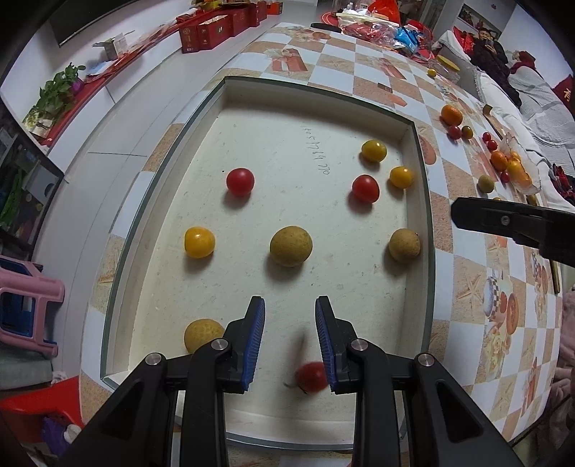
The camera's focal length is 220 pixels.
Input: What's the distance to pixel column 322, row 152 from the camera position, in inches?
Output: About 7.6 in.
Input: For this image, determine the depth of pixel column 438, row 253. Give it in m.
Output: About 0.178 m.
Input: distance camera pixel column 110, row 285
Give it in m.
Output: About 0.136 m.
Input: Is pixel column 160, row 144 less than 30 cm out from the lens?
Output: Yes.
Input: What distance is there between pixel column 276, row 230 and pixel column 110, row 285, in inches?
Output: About 5.8 in.
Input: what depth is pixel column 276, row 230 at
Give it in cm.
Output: About 16.4 cm.
